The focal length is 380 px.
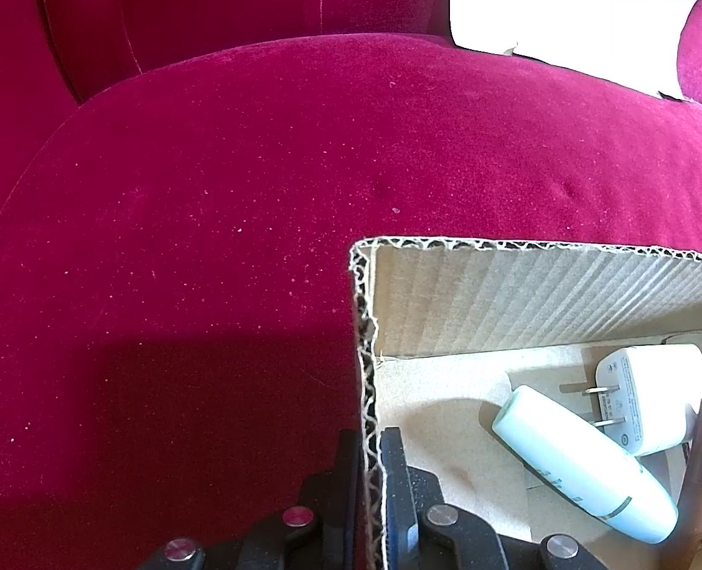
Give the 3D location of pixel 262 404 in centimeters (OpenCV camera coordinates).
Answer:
(-3.2, 4.1, 12.8)

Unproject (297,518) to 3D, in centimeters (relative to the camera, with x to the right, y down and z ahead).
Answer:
(-1.2, 4.8, 6.9)

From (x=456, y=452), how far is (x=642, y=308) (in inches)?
3.55

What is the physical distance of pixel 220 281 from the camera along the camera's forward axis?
0.154 meters

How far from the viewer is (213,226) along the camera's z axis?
0.558 feet

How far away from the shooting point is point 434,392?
5.11 inches

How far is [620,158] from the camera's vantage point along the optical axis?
0.205m

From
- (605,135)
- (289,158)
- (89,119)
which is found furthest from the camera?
(89,119)

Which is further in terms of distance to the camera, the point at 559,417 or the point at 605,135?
the point at 605,135

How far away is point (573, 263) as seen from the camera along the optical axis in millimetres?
91

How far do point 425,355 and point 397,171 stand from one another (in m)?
0.098

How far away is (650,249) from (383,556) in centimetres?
10.8

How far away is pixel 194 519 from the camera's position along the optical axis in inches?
4.16

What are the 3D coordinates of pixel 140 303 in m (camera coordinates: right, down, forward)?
(-0.092, 0.005, 0.150)

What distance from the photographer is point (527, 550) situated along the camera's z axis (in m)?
0.059

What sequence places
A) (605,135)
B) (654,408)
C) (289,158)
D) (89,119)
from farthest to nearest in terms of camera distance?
(89,119), (605,135), (289,158), (654,408)

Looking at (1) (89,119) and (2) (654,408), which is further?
(1) (89,119)

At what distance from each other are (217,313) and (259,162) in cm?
8.9

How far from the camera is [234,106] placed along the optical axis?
0.224 metres

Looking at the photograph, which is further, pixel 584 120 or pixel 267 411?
pixel 584 120

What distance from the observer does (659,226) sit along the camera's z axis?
177 mm

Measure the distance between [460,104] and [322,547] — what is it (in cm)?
24.3

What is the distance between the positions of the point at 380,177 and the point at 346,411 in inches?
4.47
